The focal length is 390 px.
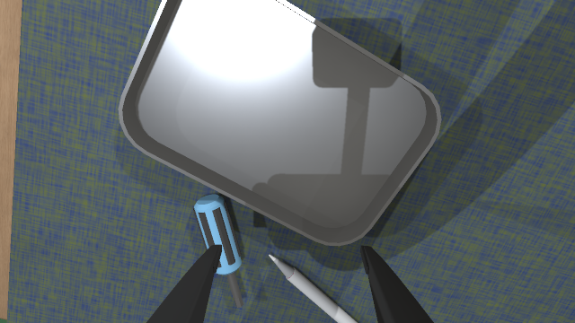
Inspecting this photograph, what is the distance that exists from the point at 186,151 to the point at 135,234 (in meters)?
0.09

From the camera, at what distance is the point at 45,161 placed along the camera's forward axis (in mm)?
304

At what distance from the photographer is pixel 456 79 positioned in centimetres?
27.9

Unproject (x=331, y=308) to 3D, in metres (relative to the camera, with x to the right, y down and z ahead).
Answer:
(0.037, 0.126, 0.335)

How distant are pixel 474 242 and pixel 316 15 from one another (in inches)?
8.74

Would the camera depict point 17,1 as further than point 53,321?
Yes

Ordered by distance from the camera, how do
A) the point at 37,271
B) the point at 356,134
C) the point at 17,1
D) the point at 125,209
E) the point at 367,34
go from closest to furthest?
the point at 367,34 → the point at 356,134 → the point at 125,209 → the point at 37,271 → the point at 17,1

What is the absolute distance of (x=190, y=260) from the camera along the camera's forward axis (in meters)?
0.33

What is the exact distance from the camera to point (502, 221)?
31.6cm

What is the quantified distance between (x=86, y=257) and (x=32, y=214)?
0.06 metres

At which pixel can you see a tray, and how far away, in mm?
(278, 114), 286 mm

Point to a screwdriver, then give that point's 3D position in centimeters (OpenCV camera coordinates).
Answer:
[217, 233], at (-5.3, 5.5, 29.7)

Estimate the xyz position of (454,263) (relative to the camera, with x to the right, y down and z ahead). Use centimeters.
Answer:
(14.1, 8.6, 33.0)

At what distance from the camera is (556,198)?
309mm

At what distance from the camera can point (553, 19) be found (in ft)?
0.87

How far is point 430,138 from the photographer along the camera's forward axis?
0.27 metres

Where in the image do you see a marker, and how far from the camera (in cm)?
(313, 292), 33.0 cm

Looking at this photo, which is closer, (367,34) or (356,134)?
(367,34)

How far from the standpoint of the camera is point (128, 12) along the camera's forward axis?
267 mm

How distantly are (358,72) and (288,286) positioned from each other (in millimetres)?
191
